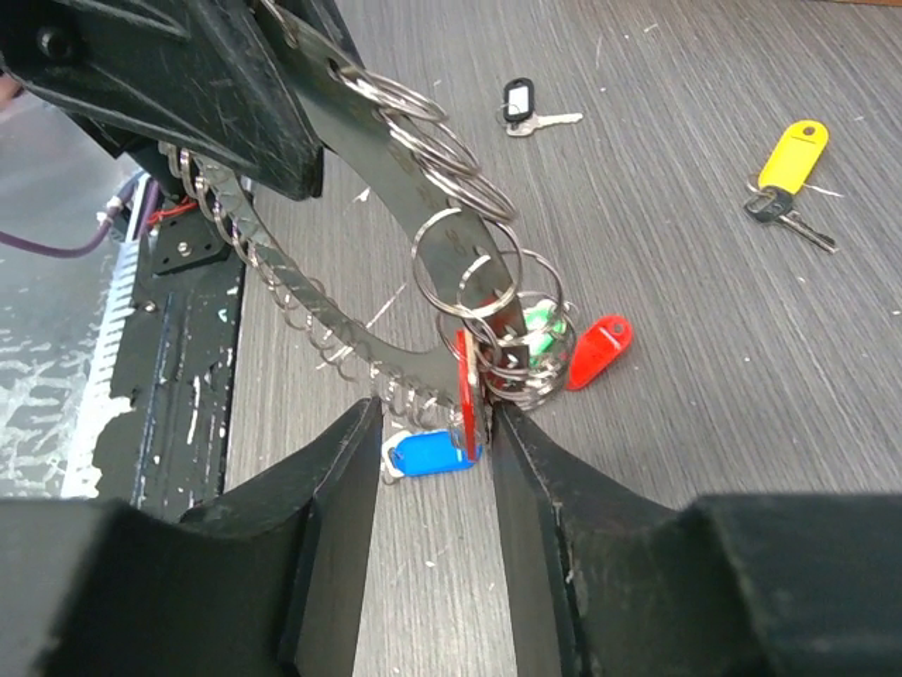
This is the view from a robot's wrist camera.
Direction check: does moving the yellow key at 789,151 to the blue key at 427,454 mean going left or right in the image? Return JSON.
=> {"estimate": "left"}
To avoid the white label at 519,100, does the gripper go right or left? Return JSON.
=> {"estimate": "left"}
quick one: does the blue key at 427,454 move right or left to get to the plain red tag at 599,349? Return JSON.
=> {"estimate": "right"}
